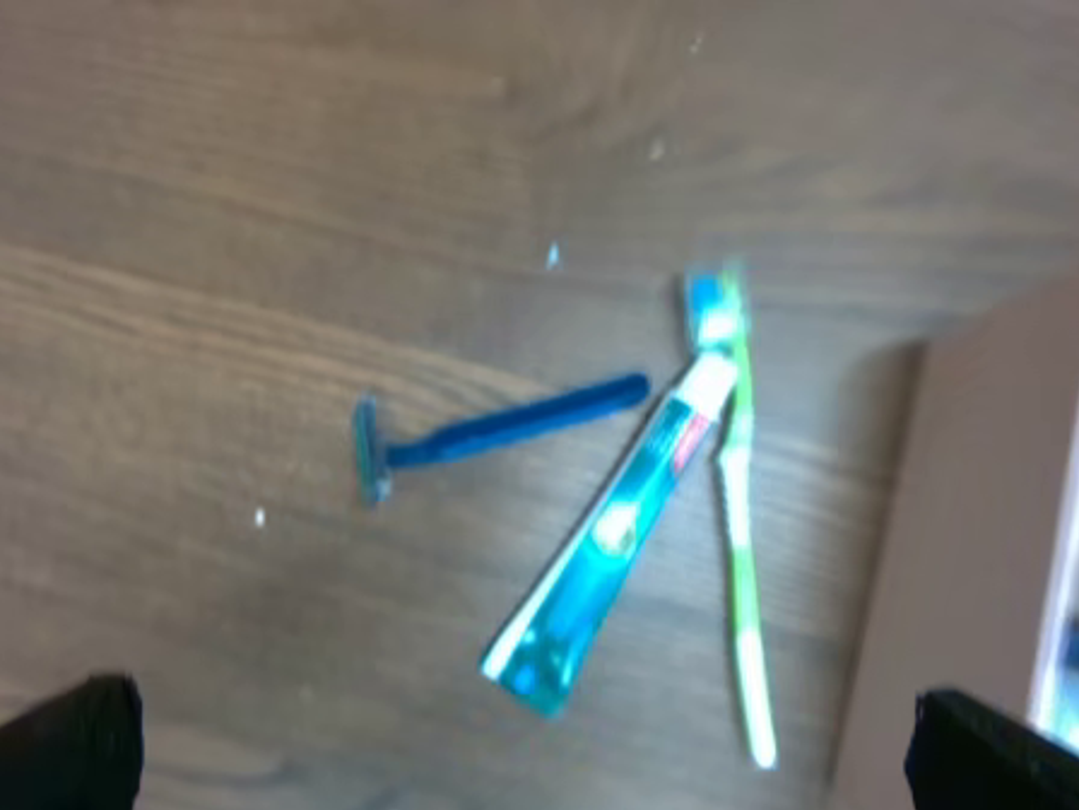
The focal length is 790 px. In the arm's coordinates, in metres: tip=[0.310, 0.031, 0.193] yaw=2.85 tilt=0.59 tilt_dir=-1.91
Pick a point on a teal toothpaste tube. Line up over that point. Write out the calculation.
Teal toothpaste tube: at (533, 661)
Spot straight below the gripper: (515, 598)
Offset right in the image ≈ 0.007 m
Offset up in the image ≈ -0.022 m
Image right, in the arm's axes = (cos(yaw), sin(yaw)) = (cos(2.85), sin(2.85)) = (-0.958, 0.287)
Image up, in the arm's axes = (-sin(yaw), cos(yaw)) = (-0.287, -0.958)
Move = offset right × image right + offset up × image up = 0.007 × (-0.958, 0.287) + (-0.022) × (-0.287, -0.958) = (0.000, 0.023) m
New position = tip + move = (0.310, 0.031) + (0.000, 0.023) = (0.310, 0.054) m
Length of the move = √(0.000² + 0.023²) = 0.023 m
Already lined up (within 0.02 m)? 0.023 ≥ 0.02, so no
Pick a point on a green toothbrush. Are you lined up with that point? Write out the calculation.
Green toothbrush: at (714, 290)
Spot straight below the gripper: (515, 598)
Offset right in the image ≈ 0.077 m
Offset up in the image ≈ 0.119 m
Image right, in the arm's axes = (cos(yaw), sin(yaw)) = (cos(2.85), sin(2.85)) = (-0.958, 0.287)
Image up, in the arm's axes = (-sin(yaw), cos(yaw)) = (-0.287, -0.958)
Move = offset right × image right + offset up × image up = 0.077 × (-0.958, 0.287) + 0.119 × (-0.287, -0.958) = (-0.108, -0.092) m
New position = tip + move = (0.310, 0.031) + (-0.108, -0.092) = (0.202, -0.061) m
Length of the move = √((-0.108)² + (-0.092)²) = 0.142 m
Lined up (within 0.02 m)? 0.142 ≥ 0.02, so no
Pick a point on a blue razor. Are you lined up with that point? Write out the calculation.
Blue razor: at (511, 425)
Spot straight below the gripper: (515, 598)
Offset right in the image ≈ -0.002 m
Offset up in the image ≈ 0.066 m
Image right, in the arm's axes = (cos(yaw), sin(yaw)) = (cos(2.85), sin(2.85)) = (-0.958, 0.287)
Image up, in the arm's axes = (-sin(yaw), cos(yaw)) = (-0.287, -0.958)
Move = offset right × image right + offset up × image up = -0.002 × (-0.958, 0.287) + 0.066 × (-0.287, -0.958) = (-0.017, -0.064) m
New position = tip + move = (0.310, 0.031) + (-0.017, -0.064) = (0.293, -0.033) m
Length of the move = √((-0.017)² + (-0.064)²) = 0.066 m
Lined up (within 0.02 m)? 0.066 ≥ 0.02, so no
